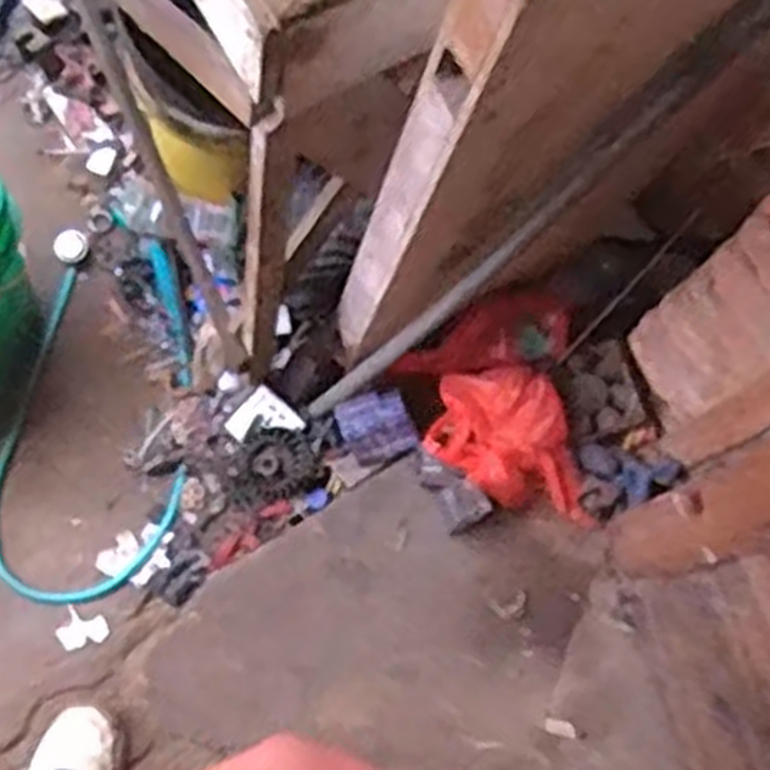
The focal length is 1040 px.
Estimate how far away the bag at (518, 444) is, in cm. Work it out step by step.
Edge pixels: (421, 443), (569, 443)
True size ≈ 19.8 cm
Apparent size = 569 - 421 = 148 px
Distance = focal length × true size / apparent size = 1040 × 19.8 / 148 = 139.1 cm
